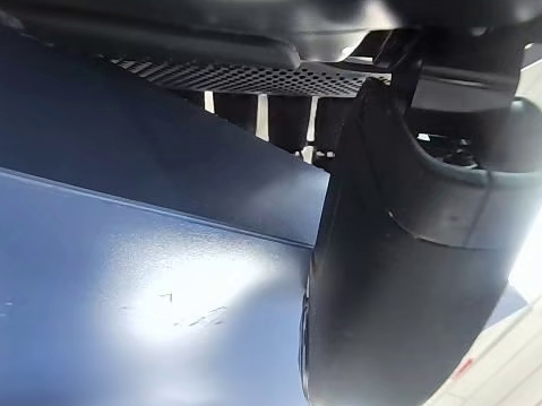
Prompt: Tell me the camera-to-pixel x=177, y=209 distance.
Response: ~7.4 cm

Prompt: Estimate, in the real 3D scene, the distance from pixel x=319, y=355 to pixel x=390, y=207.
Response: ~3.9 cm

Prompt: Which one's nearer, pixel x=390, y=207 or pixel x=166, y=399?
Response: Pixel x=390, y=207

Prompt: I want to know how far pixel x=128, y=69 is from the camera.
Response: ~10.1 cm

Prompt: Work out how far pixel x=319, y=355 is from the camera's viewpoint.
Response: ~7.0 cm

